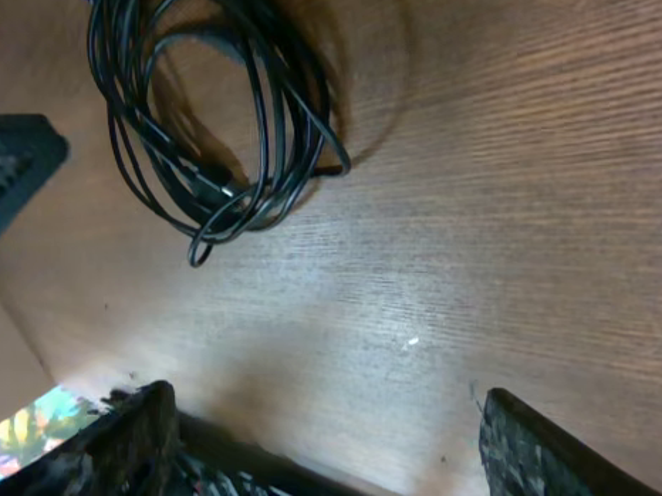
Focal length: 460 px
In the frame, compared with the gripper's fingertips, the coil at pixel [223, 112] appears higher.
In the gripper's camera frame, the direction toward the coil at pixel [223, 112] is up.
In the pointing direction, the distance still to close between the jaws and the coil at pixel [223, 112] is 0.158 meters.
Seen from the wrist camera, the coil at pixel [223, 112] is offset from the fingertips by 0.054 meters left.
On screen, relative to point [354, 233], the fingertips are lower.
